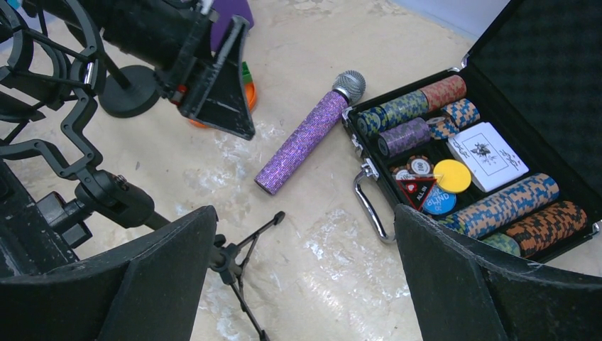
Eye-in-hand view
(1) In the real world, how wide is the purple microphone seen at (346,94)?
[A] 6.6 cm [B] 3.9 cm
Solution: [B]
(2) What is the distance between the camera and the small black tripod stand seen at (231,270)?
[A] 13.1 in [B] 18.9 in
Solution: [A]
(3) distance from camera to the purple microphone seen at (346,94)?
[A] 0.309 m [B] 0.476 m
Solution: [B]
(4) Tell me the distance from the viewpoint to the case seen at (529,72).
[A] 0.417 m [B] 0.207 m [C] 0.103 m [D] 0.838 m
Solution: [A]
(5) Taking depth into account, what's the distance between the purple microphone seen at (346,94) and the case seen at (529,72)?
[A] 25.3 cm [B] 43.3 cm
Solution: [A]
